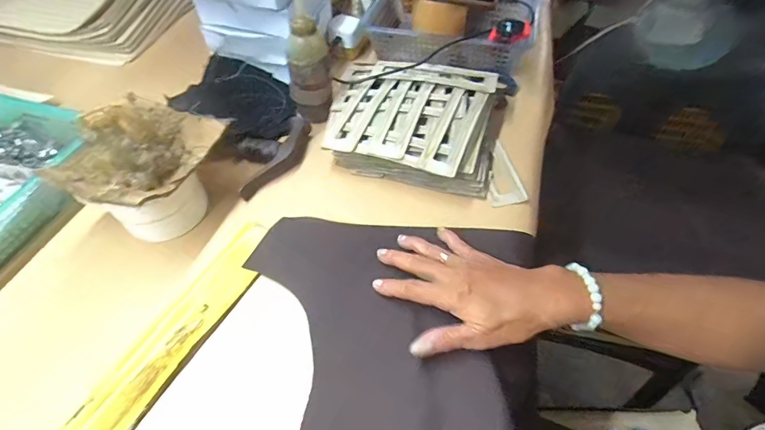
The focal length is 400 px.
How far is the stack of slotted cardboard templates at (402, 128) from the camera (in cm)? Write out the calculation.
Endpoints: (326, 122), (489, 150)
True size ~ 20.0 cm
Apparent size = sqrt((489 - 326)**2 + (150 - 122)**2) = 165 px
Depth = focal length * true size / apparent size = 400 * 20.0 / 165 = 48.5 cm
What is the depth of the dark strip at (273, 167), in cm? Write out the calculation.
Endpoints: (306, 120), (246, 201)
True size ~ 11.8 cm
Apparent size = sqrt((306 - 246)**2 + (201 - 120)**2) = 101 px
Depth = focal length * true size / apparent size = 400 * 11.8 / 101 = 46.7 cm
